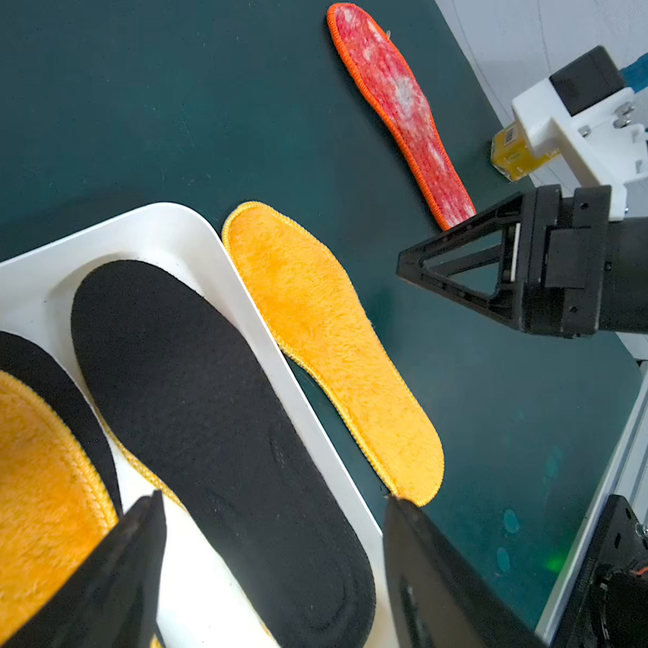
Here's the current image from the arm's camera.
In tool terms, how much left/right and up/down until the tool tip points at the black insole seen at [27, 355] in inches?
left 4.3 and up 0.1
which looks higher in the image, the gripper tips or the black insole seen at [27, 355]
the black insole seen at [27, 355]
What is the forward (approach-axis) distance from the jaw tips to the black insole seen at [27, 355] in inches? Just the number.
2.9
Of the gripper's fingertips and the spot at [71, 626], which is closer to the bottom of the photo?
the spot at [71, 626]
